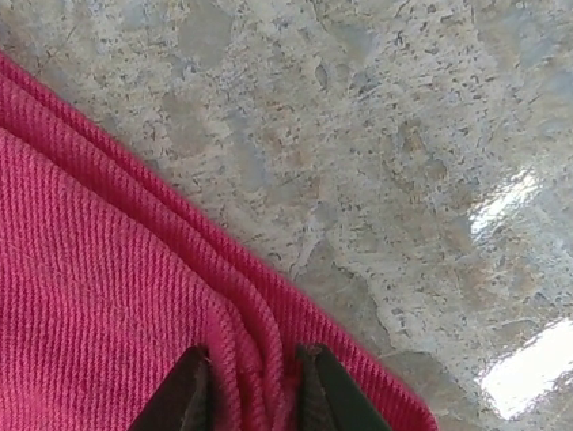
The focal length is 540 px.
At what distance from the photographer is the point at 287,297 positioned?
98mm

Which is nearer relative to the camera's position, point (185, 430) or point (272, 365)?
point (185, 430)

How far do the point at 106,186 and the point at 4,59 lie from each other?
3.0cm

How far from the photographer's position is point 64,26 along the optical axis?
0.295ft

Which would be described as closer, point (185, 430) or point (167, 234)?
point (185, 430)

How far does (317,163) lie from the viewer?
94 mm

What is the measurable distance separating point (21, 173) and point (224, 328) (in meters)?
0.045

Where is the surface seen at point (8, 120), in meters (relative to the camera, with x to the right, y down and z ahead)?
(-0.050, -0.017, 0.091)

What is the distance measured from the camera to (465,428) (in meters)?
0.106

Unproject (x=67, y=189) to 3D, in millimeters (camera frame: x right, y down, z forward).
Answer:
(-39, -5, 92)

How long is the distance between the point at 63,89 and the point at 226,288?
0.047 meters

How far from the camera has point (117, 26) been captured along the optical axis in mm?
89

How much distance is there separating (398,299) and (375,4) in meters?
0.052

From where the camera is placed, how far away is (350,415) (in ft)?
0.227

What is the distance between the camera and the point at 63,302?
3.86 inches

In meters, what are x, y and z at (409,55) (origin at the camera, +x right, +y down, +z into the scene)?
(0.020, -0.027, 0.088)

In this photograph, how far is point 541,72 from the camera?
0.289ft

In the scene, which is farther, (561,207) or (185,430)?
(561,207)

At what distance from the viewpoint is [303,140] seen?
93 millimetres

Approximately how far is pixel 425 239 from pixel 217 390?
0.045m
